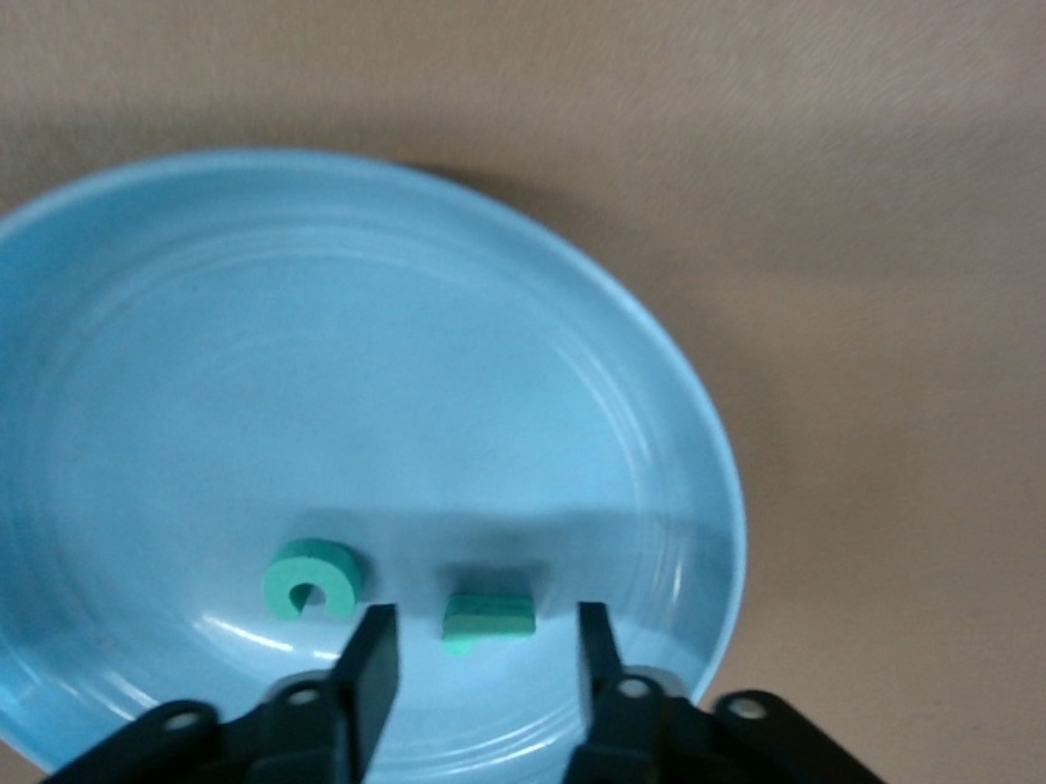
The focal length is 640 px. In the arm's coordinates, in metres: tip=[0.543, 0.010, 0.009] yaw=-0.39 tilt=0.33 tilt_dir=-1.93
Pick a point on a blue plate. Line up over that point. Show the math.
Blue plate: at (267, 350)
Spot straight below the gripper: (489, 618)
Offset right in the image ≈ -0.048 m
Offset up in the image ≈ 0.075 m
Image right, in the arm's axes = (cos(yaw), sin(yaw)) = (cos(-0.39), sin(-0.39)) = (0.925, -0.380)
Image up, in the arm's axes = (-sin(yaw), cos(yaw)) = (0.380, 0.925)
Move = offset right × image right + offset up × image up = -0.048 × (0.925, -0.380) + 0.075 × (0.380, 0.925) = (-0.016, 0.088) m
New position = tip + move = (0.543, 0.010) + (-0.016, 0.088) = (0.527, 0.098) m
Distance to move = √((-0.016)² + 0.088²) = 0.089 m
Lined up before moving (within 0.02 m)? 0.089 ≥ 0.02, so no
